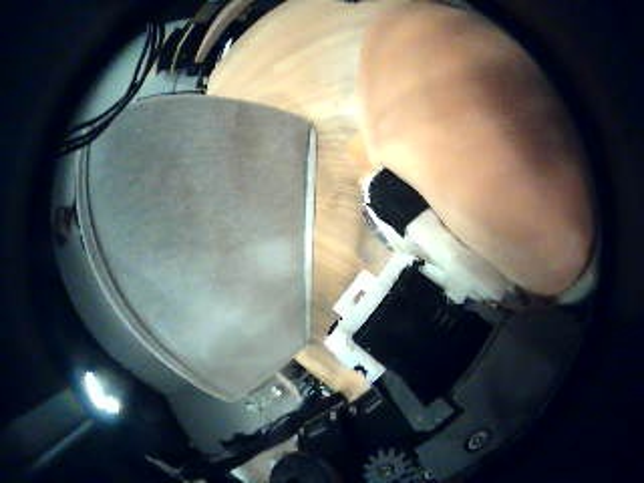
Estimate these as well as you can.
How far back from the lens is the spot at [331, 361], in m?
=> 0.211 meters.
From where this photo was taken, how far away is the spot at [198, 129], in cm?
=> 5.1 centimeters.
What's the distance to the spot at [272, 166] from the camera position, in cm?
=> 9.2 centimeters.
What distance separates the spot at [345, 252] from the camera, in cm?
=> 12.8 centimeters.
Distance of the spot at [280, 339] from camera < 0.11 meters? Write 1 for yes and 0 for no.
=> 0
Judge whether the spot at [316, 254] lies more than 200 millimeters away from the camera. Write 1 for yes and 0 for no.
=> 0
